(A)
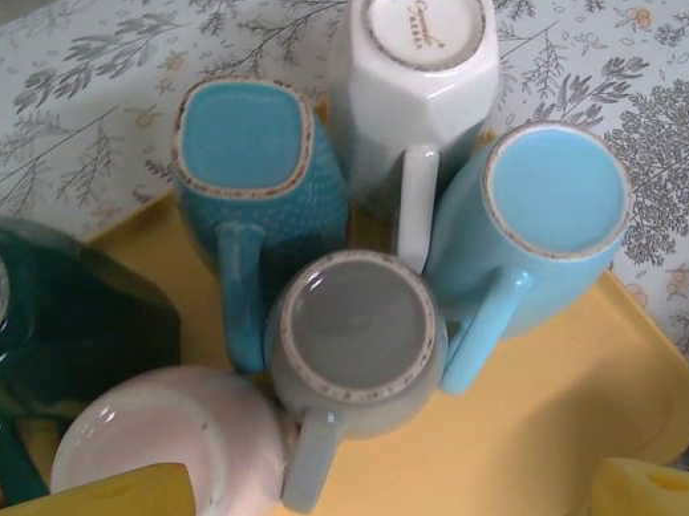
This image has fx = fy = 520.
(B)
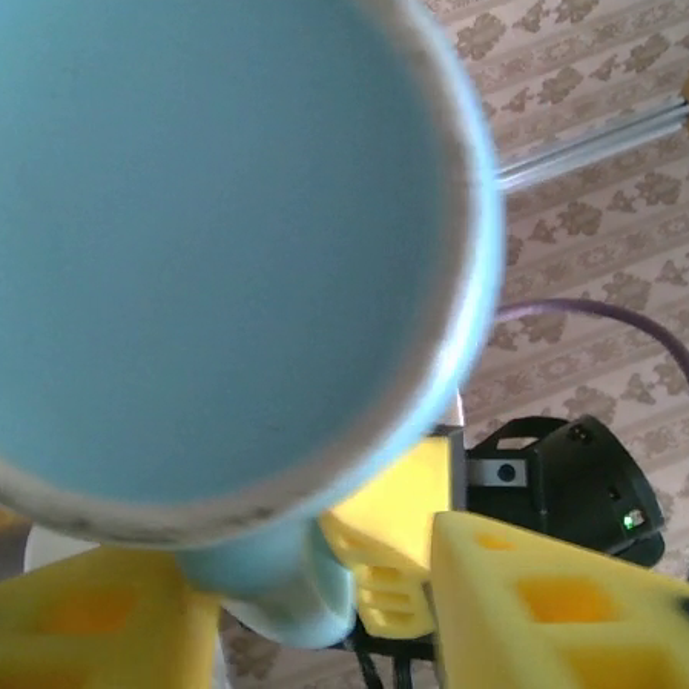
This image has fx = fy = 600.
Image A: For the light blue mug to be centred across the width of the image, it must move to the left.
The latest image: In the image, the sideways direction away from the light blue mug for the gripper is right.
